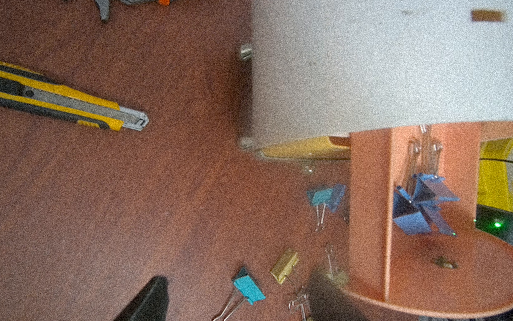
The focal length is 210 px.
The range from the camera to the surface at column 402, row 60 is 13.3cm.
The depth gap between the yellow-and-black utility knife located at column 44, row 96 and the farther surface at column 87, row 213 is 2.9cm.
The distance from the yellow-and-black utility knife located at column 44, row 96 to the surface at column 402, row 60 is 28.8cm.
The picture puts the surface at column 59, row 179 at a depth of 19.5cm.
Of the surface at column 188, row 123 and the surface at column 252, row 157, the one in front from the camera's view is the surface at column 188, row 123.
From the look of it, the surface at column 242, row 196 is 31.6cm from the camera.
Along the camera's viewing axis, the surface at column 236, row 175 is 31.1cm out.
